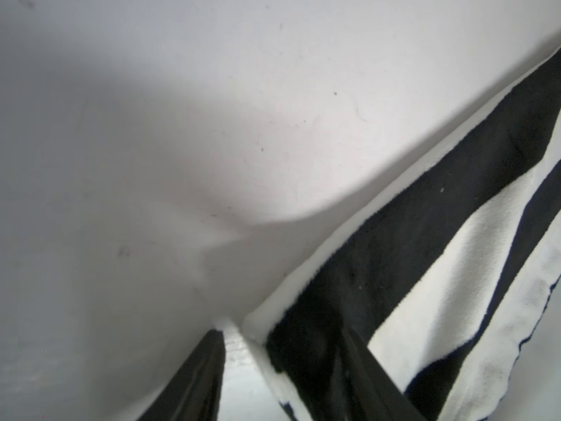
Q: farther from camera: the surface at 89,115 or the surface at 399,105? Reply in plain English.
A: Of the surface at 89,115 and the surface at 399,105, the one farther from the camera is the surface at 399,105.
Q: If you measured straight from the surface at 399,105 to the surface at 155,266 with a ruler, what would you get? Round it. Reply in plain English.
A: The distance of the surface at 399,105 from the surface at 155,266 is about 6 in.
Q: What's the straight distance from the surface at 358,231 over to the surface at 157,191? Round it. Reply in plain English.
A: The Euclidean distance from the surface at 358,231 to the surface at 157,191 measures 4 in.
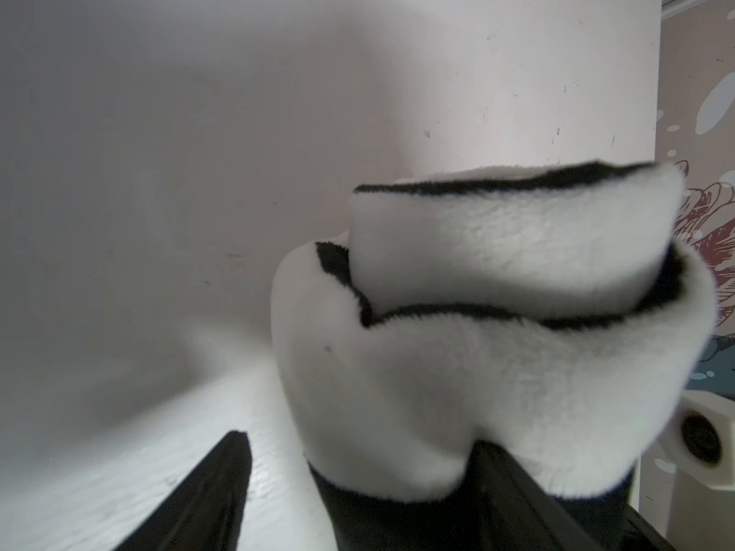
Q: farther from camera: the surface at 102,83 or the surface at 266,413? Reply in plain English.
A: Of the surface at 102,83 and the surface at 266,413, the one farther from the camera is the surface at 266,413.
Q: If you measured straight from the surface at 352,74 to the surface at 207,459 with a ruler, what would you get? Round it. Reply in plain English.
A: The distance of the surface at 352,74 from the surface at 207,459 is about 6 in.
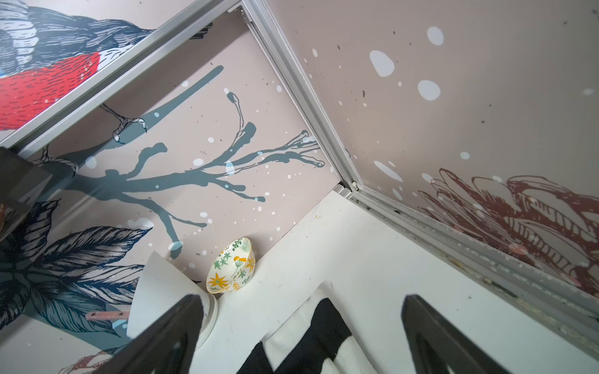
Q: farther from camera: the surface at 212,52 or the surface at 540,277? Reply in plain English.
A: Of the surface at 212,52 and the surface at 540,277, the one farther from the camera is the surface at 212,52.
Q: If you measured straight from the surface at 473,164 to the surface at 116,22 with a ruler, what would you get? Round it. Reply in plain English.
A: The distance of the surface at 473,164 from the surface at 116,22 is about 22 in.
